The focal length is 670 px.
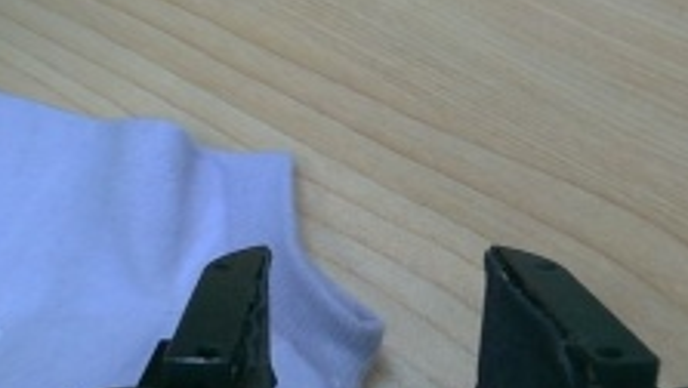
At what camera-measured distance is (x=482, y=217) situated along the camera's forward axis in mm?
160

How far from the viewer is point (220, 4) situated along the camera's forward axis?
0.21m

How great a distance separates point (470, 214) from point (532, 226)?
0.57 inches

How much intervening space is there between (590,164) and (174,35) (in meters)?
0.12

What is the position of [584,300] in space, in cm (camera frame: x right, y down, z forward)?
(2.9, 1.3, 8.2)

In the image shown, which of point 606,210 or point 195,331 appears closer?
point 195,331

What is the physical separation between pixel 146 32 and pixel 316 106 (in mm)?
62

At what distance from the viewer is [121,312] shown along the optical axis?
5.78 inches

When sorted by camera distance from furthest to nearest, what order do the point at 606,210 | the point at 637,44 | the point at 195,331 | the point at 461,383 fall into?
the point at 637,44 > the point at 606,210 > the point at 461,383 > the point at 195,331

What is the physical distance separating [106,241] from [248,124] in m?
0.05

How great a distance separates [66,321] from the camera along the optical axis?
149 mm

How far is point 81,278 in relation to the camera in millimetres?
152

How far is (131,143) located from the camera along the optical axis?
16.2cm

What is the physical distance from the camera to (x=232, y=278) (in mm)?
89

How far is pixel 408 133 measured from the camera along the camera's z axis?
0.17 m

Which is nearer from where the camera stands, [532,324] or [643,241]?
[532,324]

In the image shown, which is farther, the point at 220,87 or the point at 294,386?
the point at 220,87

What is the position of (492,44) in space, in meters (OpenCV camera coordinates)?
(0.041, -0.041, 0.190)

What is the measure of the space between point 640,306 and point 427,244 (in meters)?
0.05

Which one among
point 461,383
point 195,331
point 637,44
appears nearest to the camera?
point 195,331

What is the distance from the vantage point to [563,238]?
155 millimetres

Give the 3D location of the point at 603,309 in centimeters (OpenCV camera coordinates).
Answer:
(3.1, 1.4, 8.0)

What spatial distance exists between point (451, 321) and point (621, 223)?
47 mm
